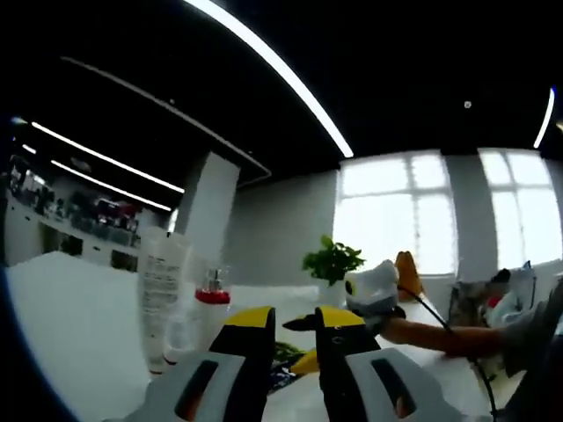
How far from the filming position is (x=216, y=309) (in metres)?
0.174

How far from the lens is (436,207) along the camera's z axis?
6.187 feet

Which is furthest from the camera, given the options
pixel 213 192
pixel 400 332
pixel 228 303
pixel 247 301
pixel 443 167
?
pixel 213 192

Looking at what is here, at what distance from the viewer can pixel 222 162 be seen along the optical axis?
299.4cm

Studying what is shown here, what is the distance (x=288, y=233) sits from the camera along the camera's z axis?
3041mm

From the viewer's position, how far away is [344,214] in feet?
8.801

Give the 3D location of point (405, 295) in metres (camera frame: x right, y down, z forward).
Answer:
(0.748, 0.485, 0.986)

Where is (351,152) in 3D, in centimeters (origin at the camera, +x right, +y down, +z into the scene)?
(86.1, -98.3, 242.8)

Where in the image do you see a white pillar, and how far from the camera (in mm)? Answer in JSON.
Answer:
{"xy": [207, 220], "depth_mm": 2738}

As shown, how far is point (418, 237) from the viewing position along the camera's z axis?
1960 millimetres

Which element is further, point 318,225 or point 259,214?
point 259,214

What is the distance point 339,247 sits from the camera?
106.3 cm

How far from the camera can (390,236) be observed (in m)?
2.204

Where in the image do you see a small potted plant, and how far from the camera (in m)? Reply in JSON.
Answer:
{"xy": [332, 264], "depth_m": 0.956}

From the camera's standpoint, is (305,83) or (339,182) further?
(339,182)

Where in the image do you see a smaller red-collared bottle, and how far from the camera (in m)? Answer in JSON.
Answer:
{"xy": [211, 309], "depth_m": 0.171}

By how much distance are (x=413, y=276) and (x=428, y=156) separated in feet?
6.806

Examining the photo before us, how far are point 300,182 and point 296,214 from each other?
0.611 m

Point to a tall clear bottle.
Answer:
(161, 294)

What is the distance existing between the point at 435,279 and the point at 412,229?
72.3cm

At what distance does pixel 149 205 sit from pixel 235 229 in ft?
8.478
